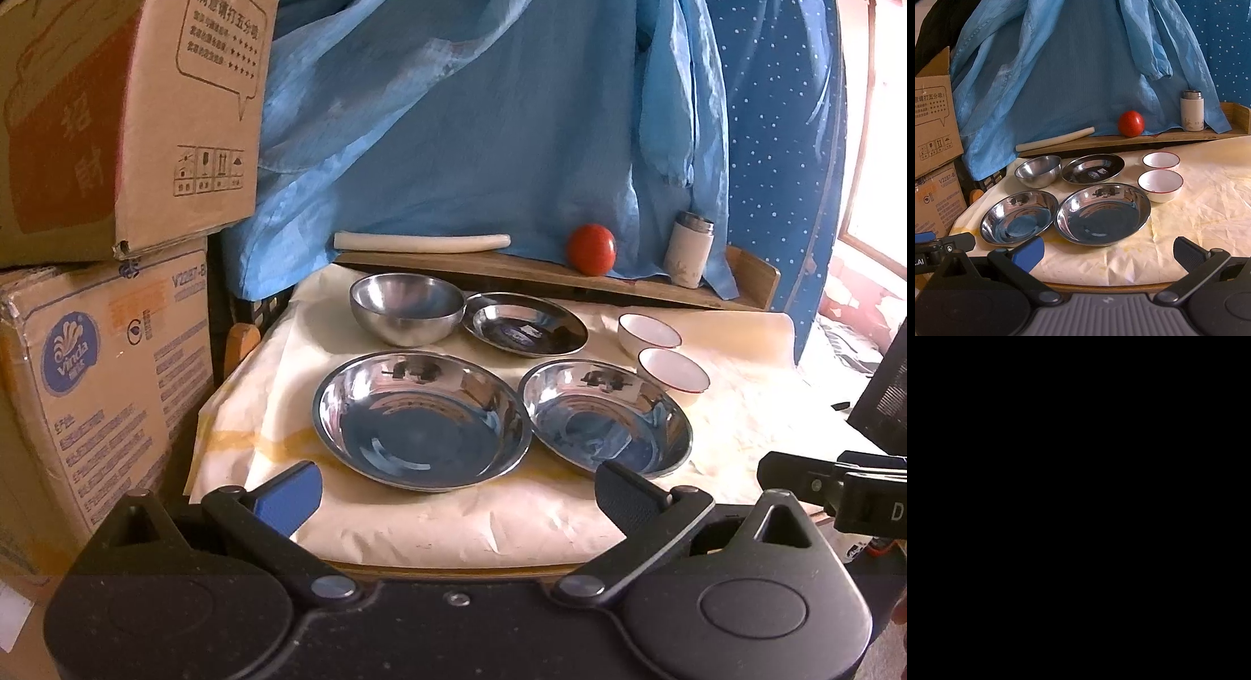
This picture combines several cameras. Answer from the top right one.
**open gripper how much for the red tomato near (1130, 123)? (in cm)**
My estimate is 6.9 cm.

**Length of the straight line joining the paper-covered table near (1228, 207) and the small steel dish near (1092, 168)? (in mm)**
Roughly 347 mm.

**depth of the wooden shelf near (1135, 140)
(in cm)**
Its depth is about 50.5 cm.

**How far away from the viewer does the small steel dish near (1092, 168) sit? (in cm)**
Looks like 53.2 cm.

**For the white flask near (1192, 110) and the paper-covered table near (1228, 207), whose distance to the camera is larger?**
It's the white flask.

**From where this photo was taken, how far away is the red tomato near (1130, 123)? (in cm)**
That's 48.8 cm.

